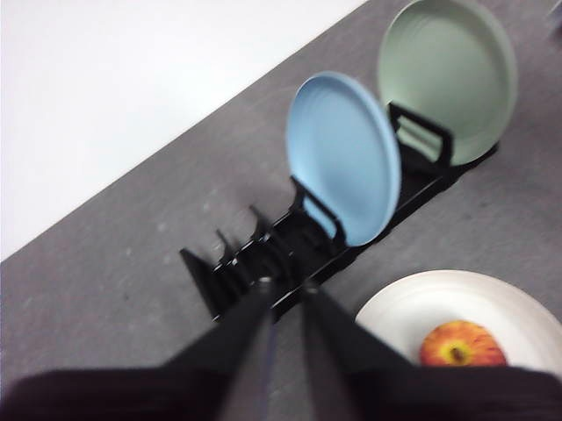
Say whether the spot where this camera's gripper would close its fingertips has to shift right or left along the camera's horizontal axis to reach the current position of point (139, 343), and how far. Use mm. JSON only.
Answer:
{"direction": "left", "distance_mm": 196}

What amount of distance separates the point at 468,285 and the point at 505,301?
0.035 metres

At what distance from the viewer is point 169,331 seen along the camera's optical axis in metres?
0.524

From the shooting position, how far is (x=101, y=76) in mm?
676

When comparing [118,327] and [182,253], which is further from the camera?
[118,327]

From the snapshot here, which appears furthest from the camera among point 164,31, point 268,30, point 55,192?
point 268,30

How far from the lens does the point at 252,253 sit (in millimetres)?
534

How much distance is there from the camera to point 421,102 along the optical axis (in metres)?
0.539

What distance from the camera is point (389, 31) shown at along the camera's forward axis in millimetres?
509

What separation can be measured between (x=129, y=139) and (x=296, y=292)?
0.477 metres

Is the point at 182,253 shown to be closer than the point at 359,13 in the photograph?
Yes

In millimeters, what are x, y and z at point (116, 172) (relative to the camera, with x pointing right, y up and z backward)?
(-332, 75, -775)

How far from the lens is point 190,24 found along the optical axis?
705mm

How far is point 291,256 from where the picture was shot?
1.662 feet

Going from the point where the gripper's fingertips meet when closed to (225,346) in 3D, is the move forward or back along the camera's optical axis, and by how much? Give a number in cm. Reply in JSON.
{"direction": "back", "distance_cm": 4.7}

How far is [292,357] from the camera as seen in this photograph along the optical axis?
0.446 metres

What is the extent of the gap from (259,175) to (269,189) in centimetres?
3.9

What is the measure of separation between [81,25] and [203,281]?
465 millimetres

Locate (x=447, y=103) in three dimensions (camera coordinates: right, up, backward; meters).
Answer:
(0.203, 0.138, -0.509)

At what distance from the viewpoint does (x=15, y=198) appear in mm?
705

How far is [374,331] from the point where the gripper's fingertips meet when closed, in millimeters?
317

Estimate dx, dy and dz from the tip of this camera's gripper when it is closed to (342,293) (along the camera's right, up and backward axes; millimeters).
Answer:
(66, -71, -341)

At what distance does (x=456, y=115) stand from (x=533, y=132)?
0.108m

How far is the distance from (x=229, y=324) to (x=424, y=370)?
5.2cm

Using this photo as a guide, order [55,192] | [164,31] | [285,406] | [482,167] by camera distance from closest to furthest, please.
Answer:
[285,406] → [482,167] → [164,31] → [55,192]

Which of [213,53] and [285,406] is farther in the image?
[213,53]

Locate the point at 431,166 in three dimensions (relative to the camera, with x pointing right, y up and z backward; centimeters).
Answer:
(18.5, 5.8, -51.4)
